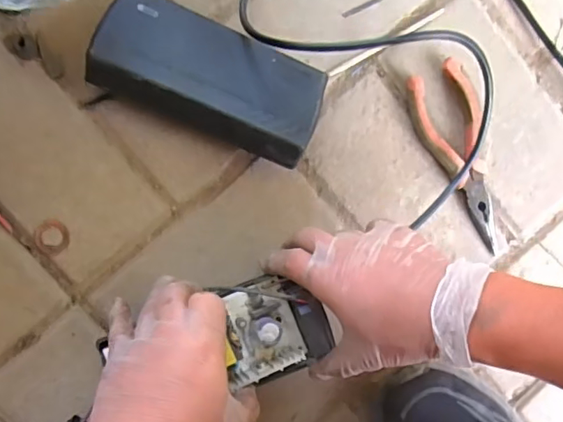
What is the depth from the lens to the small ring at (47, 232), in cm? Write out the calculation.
Opposite edges: (39, 224), (65, 249)
Actual span across the line of sight ≈ 2.7 cm
Span in pixels = sqrt((65 - 39)^2 + (249 - 224)^2) = 36 px
Focal length ≈ 540 px
Depth = focal length * actual span / span in pixels = 540 * 2.7 / 36 = 40.5 cm
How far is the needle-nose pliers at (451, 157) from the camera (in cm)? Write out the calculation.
Opposite edges: (416, 74), (496, 255)
Actual span across the line of sight ≈ 15.9 cm
Span in pixels = sqrt((496 - 416)^2 + (255 - 74)^2) = 198 px
Depth = focal length * actual span / span in pixels = 540 * 15.9 / 198 = 43.4 cm
